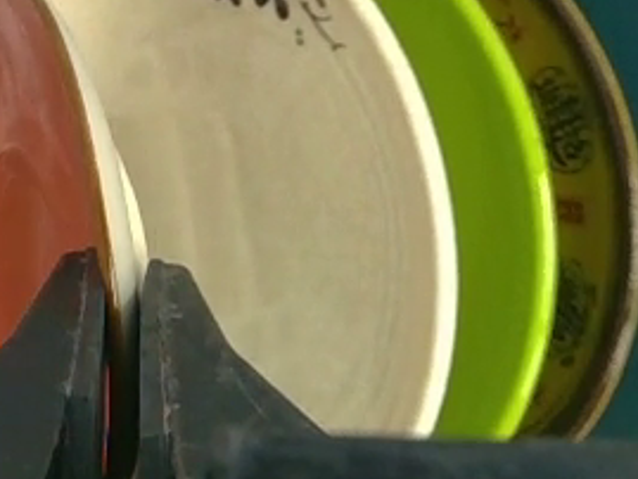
dist the spot at pixel (632, 207) to the spot at pixel (515, 58)? Report lengths in m.
=> Approximately 0.036 m
Given the spot at pixel (77, 98) and the spot at pixel (530, 103), return the one farther from the camera.
=> The spot at pixel (530, 103)
Give the depth of the spot at pixel (515, 58) relative to the camera. Report lengths in m.
=> Approximately 0.209 m
depth from camera for the spot at pixel (269, 55)
Report lengths in m.
=> Approximately 0.216 m
Measure how far the spot at pixel (418, 79) and the spot at pixel (269, 55) are from each other. Report lengths in m.
=> Approximately 0.035 m
Straight-line distance, the spot at pixel (77, 98) to the spot at pixel (530, 103)? Report lengths in m.
=> Approximately 0.100 m
